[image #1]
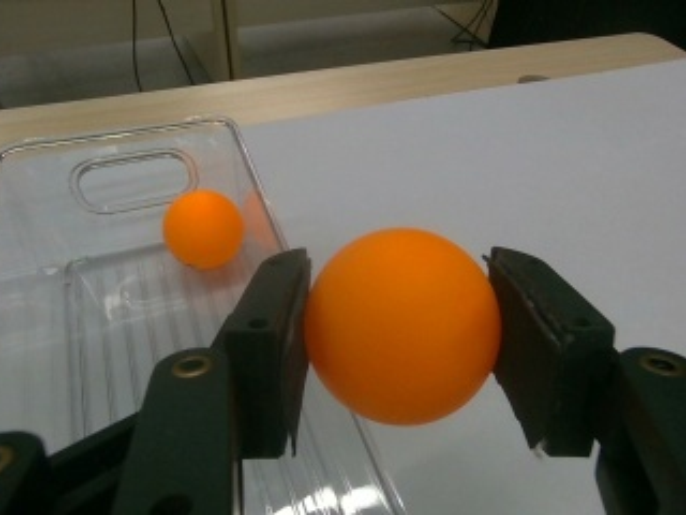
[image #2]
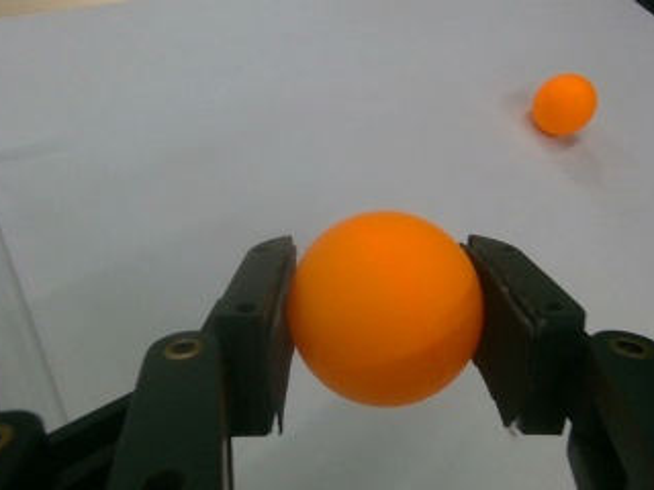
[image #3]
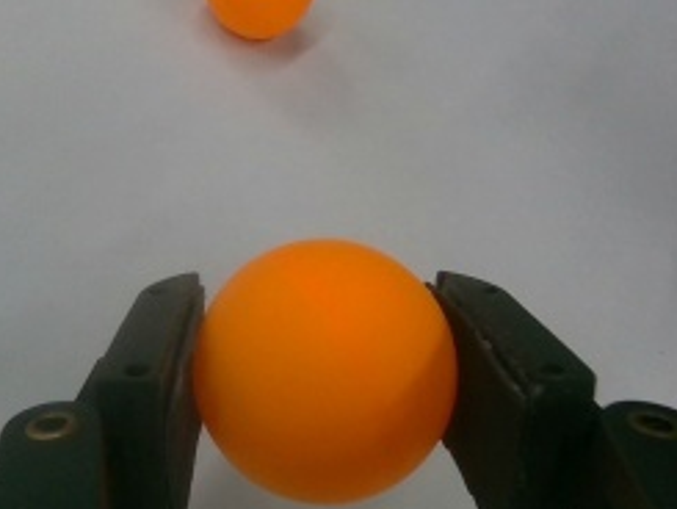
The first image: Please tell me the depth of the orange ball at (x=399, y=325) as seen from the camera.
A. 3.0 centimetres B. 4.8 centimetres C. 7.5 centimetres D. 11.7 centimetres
C
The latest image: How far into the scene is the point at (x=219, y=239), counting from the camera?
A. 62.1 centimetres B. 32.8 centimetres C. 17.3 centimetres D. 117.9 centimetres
C
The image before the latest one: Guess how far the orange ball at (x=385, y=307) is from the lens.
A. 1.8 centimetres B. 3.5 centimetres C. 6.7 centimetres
C
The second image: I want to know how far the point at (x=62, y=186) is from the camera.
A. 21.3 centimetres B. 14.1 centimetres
A
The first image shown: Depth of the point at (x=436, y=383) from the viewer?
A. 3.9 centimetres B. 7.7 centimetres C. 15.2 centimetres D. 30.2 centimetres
B
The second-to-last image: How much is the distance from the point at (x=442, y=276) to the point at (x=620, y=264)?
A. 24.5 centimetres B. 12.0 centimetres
A
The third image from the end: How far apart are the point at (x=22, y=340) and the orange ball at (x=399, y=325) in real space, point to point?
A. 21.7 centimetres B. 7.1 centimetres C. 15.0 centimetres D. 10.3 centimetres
A
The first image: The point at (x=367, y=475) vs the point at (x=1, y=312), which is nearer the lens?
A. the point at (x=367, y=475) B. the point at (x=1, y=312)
A
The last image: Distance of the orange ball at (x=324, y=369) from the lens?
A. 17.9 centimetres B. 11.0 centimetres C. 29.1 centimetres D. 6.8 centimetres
D
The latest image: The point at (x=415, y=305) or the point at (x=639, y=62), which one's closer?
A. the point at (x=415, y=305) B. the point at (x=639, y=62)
A
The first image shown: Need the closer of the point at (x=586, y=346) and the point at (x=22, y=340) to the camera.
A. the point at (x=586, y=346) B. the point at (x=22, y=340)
A
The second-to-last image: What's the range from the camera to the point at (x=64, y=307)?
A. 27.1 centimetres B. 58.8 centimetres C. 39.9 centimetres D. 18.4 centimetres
D
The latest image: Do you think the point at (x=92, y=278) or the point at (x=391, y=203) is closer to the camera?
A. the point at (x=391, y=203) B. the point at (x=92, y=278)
B
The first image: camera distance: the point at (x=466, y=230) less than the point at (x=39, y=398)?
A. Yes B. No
B
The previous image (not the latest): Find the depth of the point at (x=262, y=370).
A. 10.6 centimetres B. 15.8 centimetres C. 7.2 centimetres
C
